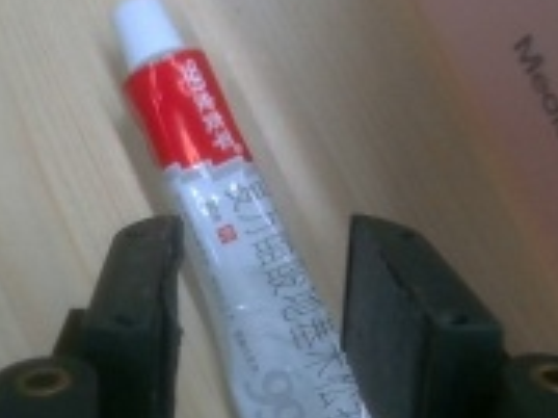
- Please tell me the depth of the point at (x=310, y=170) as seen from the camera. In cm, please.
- Somewhere near 17.4 cm.
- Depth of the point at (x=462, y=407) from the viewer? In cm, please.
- 7.2 cm from the camera.
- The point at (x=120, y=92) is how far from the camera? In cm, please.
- The camera is 16.9 cm from the point at (x=120, y=92).
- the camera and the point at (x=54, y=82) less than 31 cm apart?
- yes
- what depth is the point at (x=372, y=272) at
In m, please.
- 0.087 m or so.
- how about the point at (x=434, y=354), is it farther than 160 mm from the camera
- no
